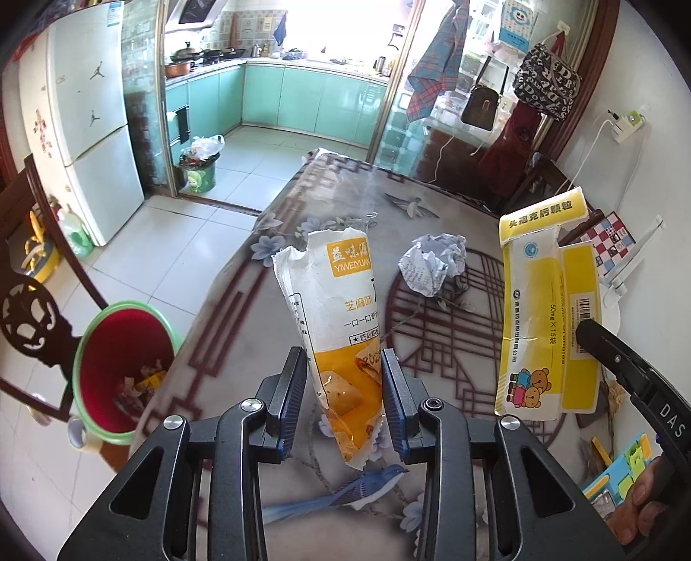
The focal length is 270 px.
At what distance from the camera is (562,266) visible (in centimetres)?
11.6

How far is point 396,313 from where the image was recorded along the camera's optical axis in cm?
37.4

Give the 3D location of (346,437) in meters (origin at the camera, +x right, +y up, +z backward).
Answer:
(0.002, -0.064, -0.098)

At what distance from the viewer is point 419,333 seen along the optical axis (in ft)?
1.189

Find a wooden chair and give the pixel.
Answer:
(26, 311)

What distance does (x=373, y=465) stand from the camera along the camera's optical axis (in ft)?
0.798

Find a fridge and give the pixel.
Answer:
[87, 112]

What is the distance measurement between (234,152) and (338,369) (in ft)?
7.702

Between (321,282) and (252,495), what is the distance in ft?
0.246

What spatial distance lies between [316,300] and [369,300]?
2.1cm

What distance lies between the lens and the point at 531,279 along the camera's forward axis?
132 millimetres

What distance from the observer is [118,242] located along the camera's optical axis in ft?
3.856

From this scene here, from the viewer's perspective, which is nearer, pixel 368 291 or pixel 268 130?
pixel 368 291

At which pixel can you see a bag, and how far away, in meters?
(207, 147), 1.345 meters

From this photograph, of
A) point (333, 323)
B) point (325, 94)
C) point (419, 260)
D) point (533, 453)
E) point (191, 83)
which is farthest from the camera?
point (325, 94)

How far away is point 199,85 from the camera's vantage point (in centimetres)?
139.5

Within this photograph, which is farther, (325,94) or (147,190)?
(325,94)

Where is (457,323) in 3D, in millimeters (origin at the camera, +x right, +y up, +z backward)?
(183, -63, -386)

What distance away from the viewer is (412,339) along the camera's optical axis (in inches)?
13.91

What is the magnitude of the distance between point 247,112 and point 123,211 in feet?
5.582
